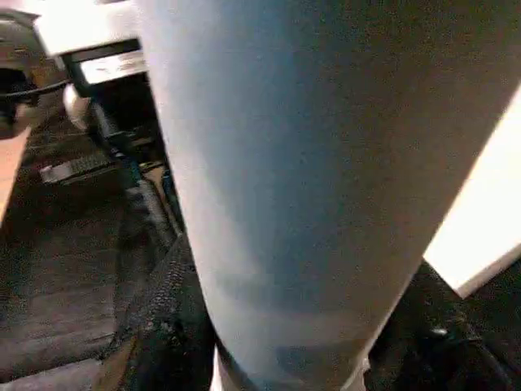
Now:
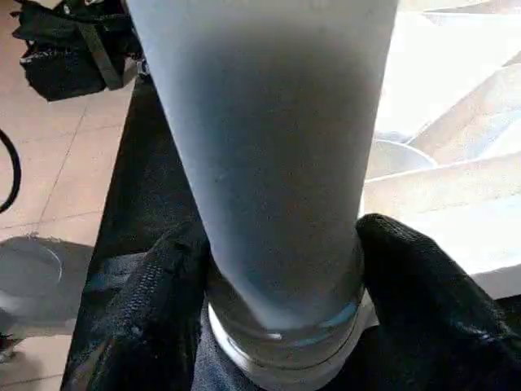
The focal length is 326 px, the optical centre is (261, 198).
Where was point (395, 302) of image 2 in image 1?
on the gripper
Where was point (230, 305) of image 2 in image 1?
on the gripper
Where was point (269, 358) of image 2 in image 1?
out of view
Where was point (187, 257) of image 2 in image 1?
on the gripper
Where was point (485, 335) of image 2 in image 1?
on the gripper
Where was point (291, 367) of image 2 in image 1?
out of view
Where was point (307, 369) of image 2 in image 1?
out of view
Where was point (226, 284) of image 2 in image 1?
on the gripper
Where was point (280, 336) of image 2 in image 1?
out of view
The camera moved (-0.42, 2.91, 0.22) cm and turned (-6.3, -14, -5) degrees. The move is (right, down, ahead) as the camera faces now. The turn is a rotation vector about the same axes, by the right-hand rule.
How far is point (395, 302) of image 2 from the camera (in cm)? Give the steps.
Same point in image 1: it moves with the camera, so can't triangulate
Depth ≈ 8.2 cm
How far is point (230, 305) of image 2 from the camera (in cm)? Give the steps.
Same point in image 1: it moves with the camera, so can't triangulate
Depth ≈ 9.5 cm
